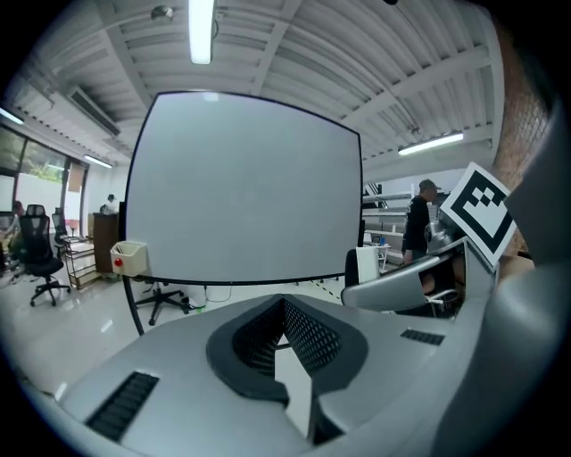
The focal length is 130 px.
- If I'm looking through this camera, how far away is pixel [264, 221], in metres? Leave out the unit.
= 0.560
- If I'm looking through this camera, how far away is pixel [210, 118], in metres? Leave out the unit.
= 0.451
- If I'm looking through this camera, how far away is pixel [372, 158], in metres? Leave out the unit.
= 2.997
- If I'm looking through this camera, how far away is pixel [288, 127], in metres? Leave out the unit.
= 0.581
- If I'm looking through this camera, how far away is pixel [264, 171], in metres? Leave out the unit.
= 0.551
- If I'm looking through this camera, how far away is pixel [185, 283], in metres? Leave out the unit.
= 0.464
